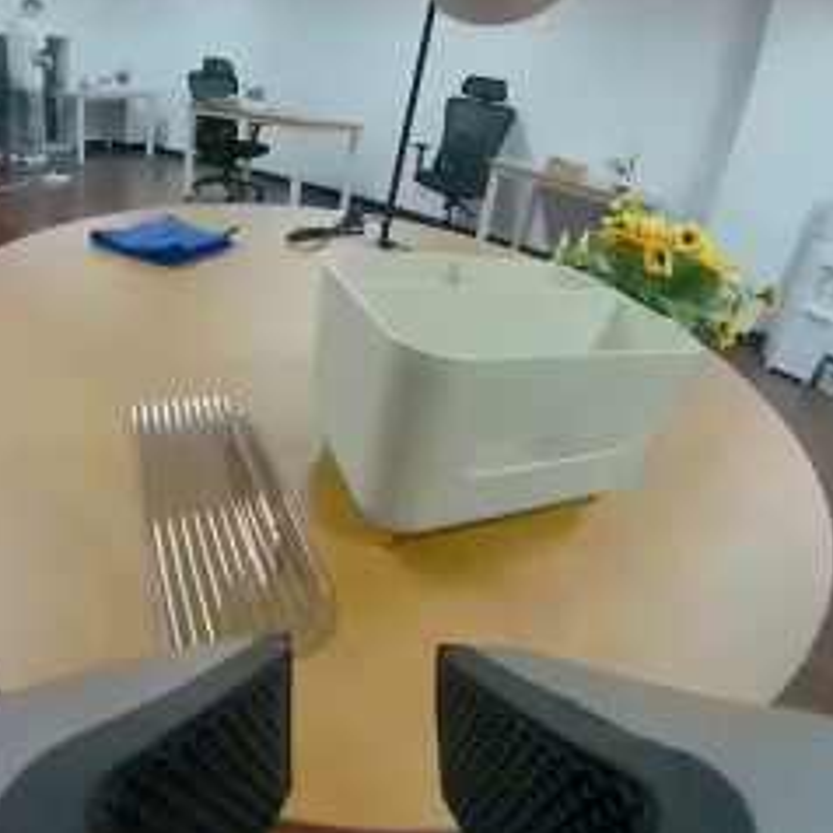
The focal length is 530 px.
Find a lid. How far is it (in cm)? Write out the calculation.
Location: (218, 519)
Endpoints: (150, 542), (294, 516)
Apparent size = √((294 − 150)² + (542 − 516)²) = 146 px
True size ≈ 7.9 cm
Depth = focal length × true size / apparent size = 530 × 7.9 / 146 = 28.7 cm
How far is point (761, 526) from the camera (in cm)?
34.8
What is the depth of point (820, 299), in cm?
263.8
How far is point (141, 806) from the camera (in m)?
0.061
